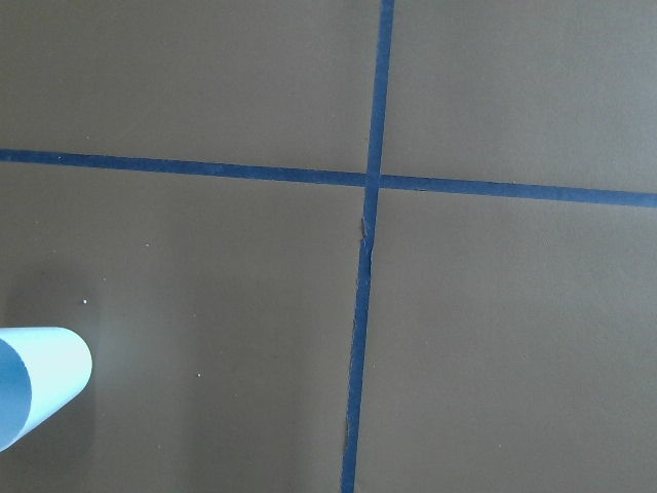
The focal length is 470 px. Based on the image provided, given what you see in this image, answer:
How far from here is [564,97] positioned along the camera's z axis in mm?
350

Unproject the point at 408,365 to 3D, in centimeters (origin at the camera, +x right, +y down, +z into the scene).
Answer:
(5.8, 8.9, 35.3)

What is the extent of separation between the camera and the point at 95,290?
1.207 feet

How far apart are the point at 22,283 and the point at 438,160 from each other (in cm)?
33.6

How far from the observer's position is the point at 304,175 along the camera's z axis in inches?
14.15

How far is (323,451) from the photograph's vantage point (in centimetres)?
35.6

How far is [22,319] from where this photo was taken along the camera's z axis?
1.217ft

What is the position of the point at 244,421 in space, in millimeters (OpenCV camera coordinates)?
(-64, 134, 360)

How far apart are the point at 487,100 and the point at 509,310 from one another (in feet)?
0.515

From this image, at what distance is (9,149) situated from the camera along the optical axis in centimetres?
37.3

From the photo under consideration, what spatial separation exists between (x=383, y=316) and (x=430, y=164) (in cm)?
11.9

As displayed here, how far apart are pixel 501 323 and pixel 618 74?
20.2 centimetres

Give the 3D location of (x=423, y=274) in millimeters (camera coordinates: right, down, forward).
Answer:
(70, 22, 354)

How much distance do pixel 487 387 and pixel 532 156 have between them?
174 millimetres

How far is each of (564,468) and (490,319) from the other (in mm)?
121

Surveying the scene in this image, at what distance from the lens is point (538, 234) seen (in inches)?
13.76

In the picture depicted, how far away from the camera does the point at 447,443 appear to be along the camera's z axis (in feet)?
1.152

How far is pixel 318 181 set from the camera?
0.359 m
